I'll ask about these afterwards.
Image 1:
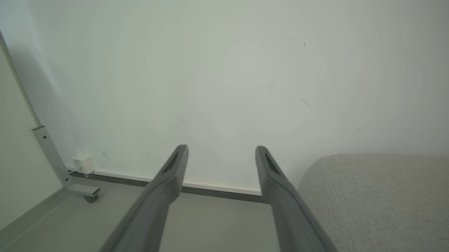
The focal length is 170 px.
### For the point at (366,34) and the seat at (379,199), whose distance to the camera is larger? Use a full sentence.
Given the point at (366,34) and the seat at (379,199), the farther one from the lens is the point at (366,34).

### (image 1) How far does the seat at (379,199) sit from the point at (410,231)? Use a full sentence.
The segment joining the point at (410,231) and the seat at (379,199) has a length of 0.07 m.

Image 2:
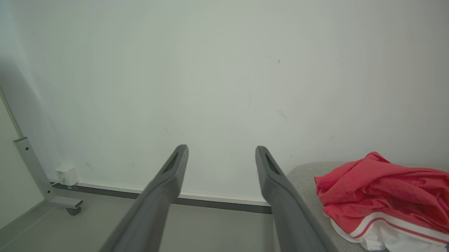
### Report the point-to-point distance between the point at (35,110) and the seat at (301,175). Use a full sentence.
A straight line from the point at (35,110) to the seat at (301,175) would be 1.14 m long.

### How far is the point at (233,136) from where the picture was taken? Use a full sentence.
Seen from the camera, the point at (233,136) lies at a depth of 0.62 m.

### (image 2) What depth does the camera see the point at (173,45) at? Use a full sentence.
In camera coordinates, the point at (173,45) has a depth of 0.53 m.

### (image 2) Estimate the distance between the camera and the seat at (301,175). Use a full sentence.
The seat at (301,175) lies at roughly 0.43 m from the camera.

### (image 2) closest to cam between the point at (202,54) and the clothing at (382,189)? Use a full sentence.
Of the point at (202,54) and the clothing at (382,189), the lower depth value goes to the clothing at (382,189).

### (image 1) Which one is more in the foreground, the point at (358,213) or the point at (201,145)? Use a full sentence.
When the point at (358,213) and the point at (201,145) are compared by distance to the camera, the closer is the point at (358,213).

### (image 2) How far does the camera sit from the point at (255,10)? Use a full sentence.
From where the picture was taken, the point at (255,10) is about 0.46 m away.

